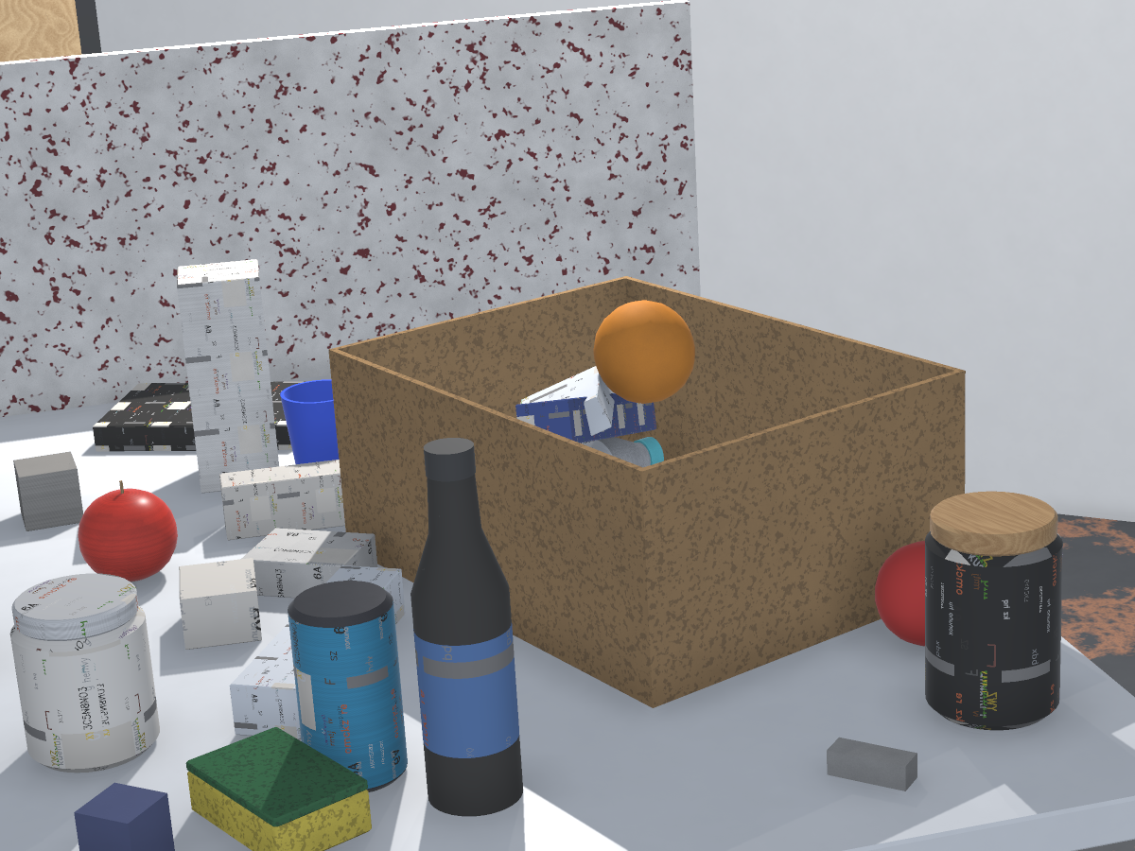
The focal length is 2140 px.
3D distance between the sponge at pixel (279, 794) and the box at pixel (227, 369): 0.65 m.
distance from camera to the point at (260, 529): 1.78 m.
the can at pixel (350, 678) → the point at (489, 295) length: 0.96 m.
